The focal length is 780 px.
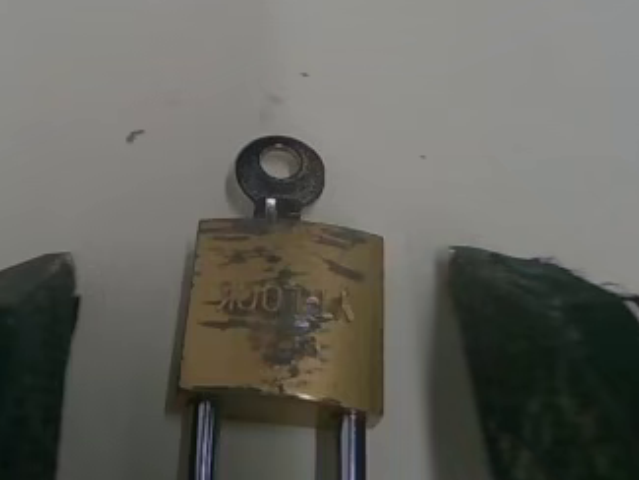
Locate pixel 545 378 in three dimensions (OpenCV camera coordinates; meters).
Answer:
(0.022, 0.014, 0.083)

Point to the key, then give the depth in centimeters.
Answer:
(278, 176), 11.2 centimeters

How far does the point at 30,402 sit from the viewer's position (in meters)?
0.08

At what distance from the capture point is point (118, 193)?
109 millimetres

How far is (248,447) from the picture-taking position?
9.6 centimetres

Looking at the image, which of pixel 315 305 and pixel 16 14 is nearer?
pixel 315 305

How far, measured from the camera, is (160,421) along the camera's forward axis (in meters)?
0.10

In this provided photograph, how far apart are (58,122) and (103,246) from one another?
2.3 cm

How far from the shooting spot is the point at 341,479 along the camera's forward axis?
0.09 meters

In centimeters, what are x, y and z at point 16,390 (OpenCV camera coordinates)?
(-3.1, 1.6, 7.7)

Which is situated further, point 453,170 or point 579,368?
point 453,170

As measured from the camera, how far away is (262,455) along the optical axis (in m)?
0.10

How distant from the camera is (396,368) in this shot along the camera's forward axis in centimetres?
10.2

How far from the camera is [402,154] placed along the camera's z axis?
0.383 ft

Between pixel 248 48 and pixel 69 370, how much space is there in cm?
5.8

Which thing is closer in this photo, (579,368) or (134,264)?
(579,368)

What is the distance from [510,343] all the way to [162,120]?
59 mm
